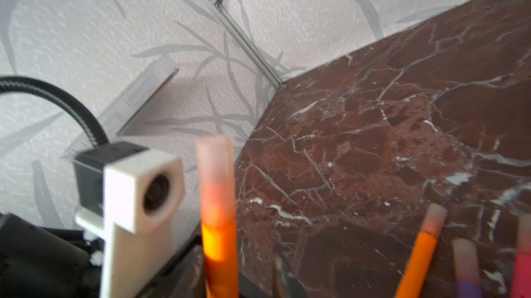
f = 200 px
| fingertip distance (the purple pen at (470, 291)) | 9.4 inches |
| gripper-frame in-plane end effector move to the orange pen at (214, 147) | 0.3 inches to the left / 2.0 inches up |
| approach-axis distance from the fingertips to the orange pen at (214, 147) | 0.4 inches |
